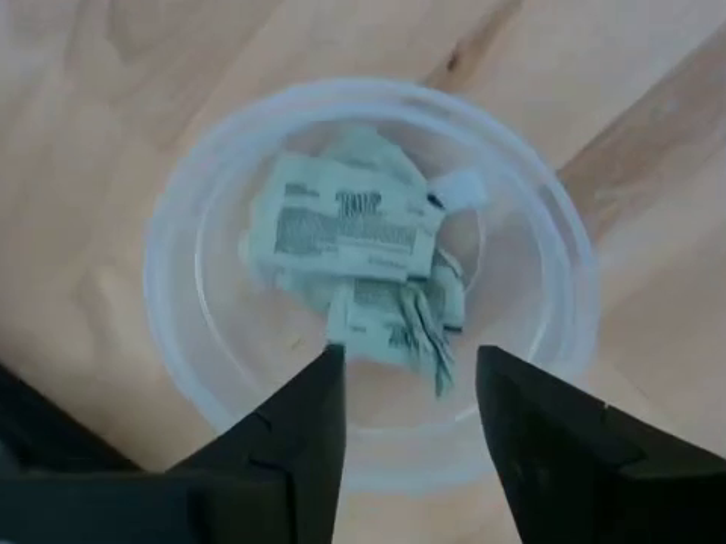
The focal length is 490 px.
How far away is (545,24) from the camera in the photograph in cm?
13.3

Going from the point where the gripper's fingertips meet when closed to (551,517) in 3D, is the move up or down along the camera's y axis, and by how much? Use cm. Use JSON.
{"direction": "down", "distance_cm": 1.7}

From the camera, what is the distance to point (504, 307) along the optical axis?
0.540 feet

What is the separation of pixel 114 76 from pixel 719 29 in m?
0.176

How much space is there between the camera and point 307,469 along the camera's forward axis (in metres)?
0.067

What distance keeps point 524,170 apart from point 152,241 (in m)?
0.130

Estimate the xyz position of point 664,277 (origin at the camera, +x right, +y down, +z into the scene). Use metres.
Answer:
(0.096, 0.002, 0.154)

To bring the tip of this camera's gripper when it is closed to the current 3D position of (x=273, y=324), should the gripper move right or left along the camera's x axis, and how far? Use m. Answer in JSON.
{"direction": "left", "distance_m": 0.043}

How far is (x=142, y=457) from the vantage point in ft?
0.727

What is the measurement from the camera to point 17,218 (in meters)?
0.184

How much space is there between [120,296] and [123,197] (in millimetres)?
41

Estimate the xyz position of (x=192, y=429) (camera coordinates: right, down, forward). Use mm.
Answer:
(-74, 69, 211)

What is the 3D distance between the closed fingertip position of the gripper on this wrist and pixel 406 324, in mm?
41

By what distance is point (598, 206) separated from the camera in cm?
14.9

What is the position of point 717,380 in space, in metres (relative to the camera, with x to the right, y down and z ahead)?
(0.121, 0.037, 0.165)

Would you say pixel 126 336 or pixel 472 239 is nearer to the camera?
pixel 472 239

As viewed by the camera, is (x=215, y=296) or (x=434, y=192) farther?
(x=215, y=296)

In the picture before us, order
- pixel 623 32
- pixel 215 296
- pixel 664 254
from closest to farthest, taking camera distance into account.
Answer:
pixel 623 32
pixel 664 254
pixel 215 296

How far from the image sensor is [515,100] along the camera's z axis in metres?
0.142

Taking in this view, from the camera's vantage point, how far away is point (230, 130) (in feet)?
0.517

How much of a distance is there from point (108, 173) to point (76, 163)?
12 millimetres

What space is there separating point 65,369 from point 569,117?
218mm

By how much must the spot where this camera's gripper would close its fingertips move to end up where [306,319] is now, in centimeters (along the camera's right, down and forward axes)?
(-3.1, -0.3, 6.9)

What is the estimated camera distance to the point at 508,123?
0.144 meters

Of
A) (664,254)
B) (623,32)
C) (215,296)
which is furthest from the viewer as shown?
(215,296)

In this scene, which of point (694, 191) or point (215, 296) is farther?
point (215, 296)
